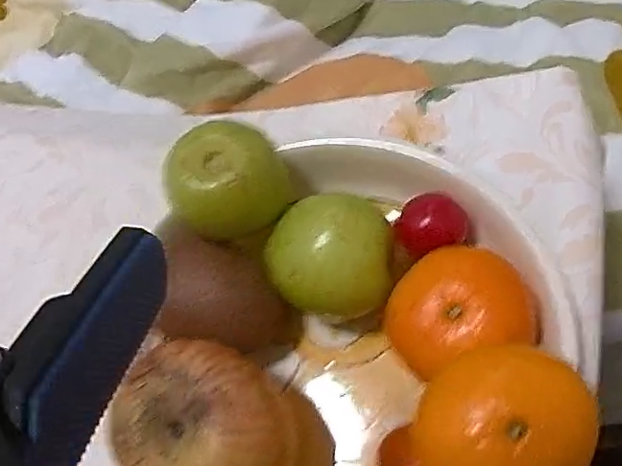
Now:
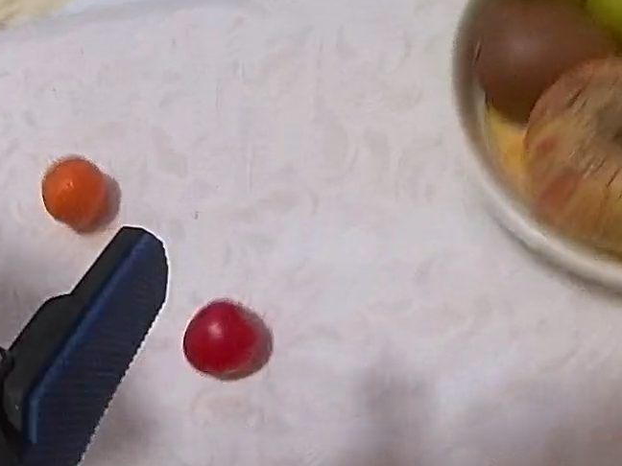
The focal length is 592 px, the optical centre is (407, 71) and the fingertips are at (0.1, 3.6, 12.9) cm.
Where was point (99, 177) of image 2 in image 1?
out of view
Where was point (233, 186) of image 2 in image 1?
out of view
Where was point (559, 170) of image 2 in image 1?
[112, 432]
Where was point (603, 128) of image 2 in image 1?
[152, 416]
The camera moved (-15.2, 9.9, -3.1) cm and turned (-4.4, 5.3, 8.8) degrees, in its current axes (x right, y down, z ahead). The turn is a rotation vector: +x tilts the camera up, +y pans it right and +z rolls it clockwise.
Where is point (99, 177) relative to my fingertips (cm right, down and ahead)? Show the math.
In image 1: out of view, so can't triangulate
Estimated depth ≈ 26.3 cm
Right of the camera ≈ -15.4 cm
Down from the camera ≈ 5.3 cm
From the fingertips = (right, down, depth) − fingertips = (-15.4, 5.3, 26.3) − (0.1, 3.6, 12.9) = (-15.5, 1.7, 13.4) cm
Between the fingers? no
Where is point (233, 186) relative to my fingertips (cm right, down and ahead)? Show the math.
In image 1: out of view, so can't triangulate
Estimated depth ≈ 27.3 cm
Right of the camera ≈ -8.4 cm
Down from the camera ≈ 5.6 cm
From the fingertips = (right, down, depth) − fingertips = (-8.4, 5.6, 27.3) − (0.1, 3.6, 12.9) = (-8.5, 2.0, 14.4) cm
Between the fingers? no
